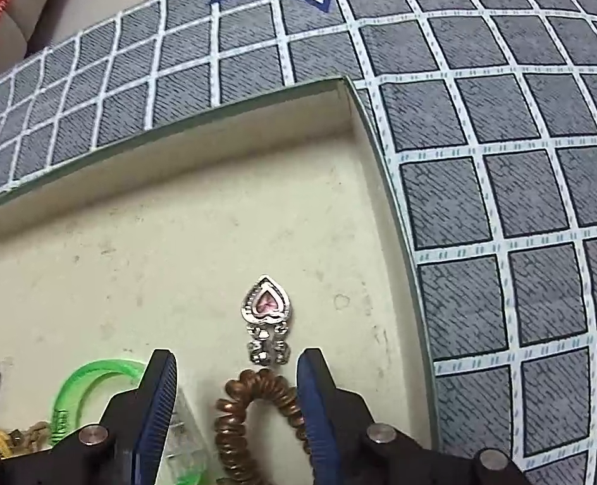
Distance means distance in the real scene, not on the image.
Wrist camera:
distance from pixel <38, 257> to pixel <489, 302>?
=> 22.2cm
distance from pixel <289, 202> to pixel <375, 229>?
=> 3.7cm
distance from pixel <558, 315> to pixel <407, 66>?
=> 12.9cm
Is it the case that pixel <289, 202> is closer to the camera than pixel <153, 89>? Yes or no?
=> Yes
